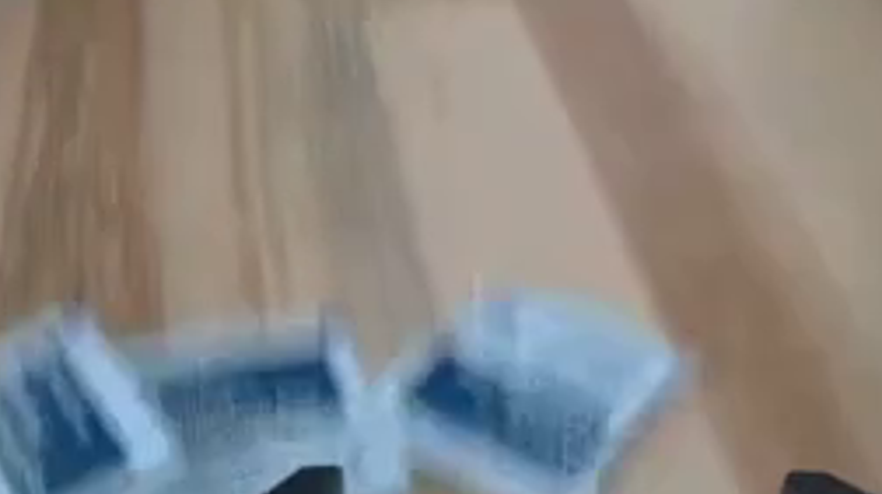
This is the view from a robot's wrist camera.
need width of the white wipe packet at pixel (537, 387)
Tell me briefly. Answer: It measures about 4.2 centimetres.
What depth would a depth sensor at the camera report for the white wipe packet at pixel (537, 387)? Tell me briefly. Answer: 21.4 centimetres from the camera.
